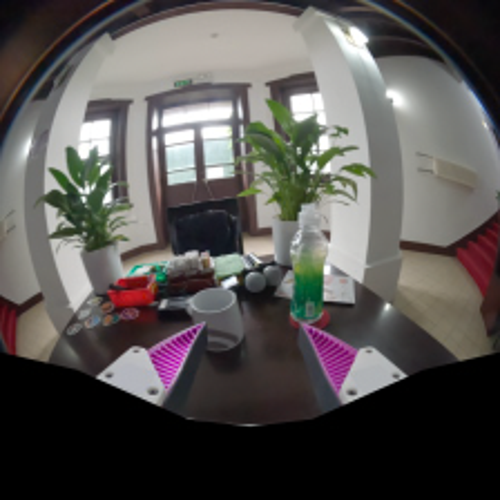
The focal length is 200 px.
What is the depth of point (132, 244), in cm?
323.4
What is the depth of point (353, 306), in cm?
40.2
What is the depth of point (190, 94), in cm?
262.5
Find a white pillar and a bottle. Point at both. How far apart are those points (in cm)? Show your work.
White pillar: pixel (364, 233), depth ≈ 109.3 cm
Bottle: pixel (309, 246), depth ≈ 27.9 cm
Difference across the image ≈ 64.8 cm
Depth difference = 109.3 − 27.9 = 81.4 cm
Total distance = √(difference across the image² + depth difference²) = √(64.8² + 81.4²) = 104.0 cm
